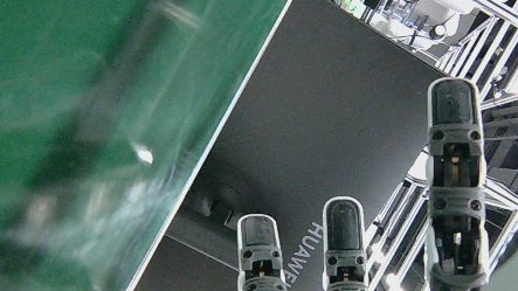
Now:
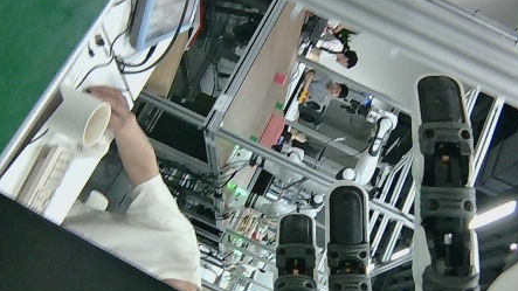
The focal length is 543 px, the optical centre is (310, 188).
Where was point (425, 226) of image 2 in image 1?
moved
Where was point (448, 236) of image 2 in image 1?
moved
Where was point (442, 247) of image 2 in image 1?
moved
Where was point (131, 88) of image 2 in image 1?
out of view
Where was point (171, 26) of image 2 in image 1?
out of view
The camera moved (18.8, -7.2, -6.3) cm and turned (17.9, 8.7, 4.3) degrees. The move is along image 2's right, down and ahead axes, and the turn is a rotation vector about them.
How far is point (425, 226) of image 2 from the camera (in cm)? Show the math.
Match in image 1: it moved, so can't triangulate
Depth ≈ 17.8 cm
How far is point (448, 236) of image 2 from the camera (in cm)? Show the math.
Match in image 1: it moved, so can't triangulate
Depth ≈ 17.6 cm
